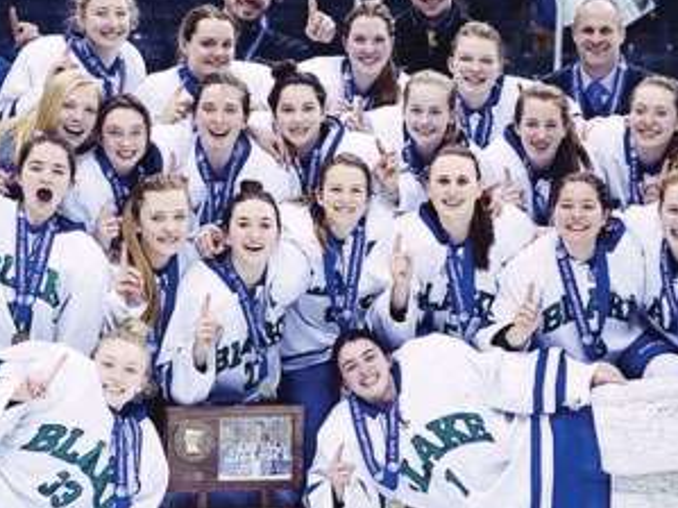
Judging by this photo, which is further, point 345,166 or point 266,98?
point 266,98

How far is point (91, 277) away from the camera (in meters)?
4.42

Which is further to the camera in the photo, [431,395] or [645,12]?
[645,12]

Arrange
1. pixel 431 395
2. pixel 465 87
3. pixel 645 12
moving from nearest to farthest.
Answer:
1. pixel 431 395
2. pixel 465 87
3. pixel 645 12

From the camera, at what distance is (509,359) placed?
172 inches

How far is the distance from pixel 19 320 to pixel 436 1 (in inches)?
71.7

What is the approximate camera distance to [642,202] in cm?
494

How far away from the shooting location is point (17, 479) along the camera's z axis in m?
4.05

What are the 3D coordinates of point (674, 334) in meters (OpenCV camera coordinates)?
(0.79, 0.19, 4.59)

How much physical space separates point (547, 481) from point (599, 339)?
0.42 metres

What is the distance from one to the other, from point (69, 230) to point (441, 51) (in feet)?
5.15

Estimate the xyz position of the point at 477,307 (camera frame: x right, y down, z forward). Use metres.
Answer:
(0.33, 0.13, 4.61)

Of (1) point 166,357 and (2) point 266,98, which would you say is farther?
(2) point 266,98

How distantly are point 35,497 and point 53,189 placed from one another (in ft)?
2.39

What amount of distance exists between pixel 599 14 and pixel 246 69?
1.02 meters

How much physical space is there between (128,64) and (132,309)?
4.10 feet

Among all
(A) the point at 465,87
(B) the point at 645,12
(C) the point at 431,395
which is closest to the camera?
(C) the point at 431,395

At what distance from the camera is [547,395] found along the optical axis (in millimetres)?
4329

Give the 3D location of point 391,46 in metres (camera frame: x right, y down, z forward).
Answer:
(0.14, -0.57, 5.35)

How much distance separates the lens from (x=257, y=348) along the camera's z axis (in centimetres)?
448

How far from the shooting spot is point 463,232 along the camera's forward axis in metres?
4.61

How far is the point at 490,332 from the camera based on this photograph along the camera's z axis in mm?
4453

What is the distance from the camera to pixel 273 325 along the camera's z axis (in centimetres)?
451
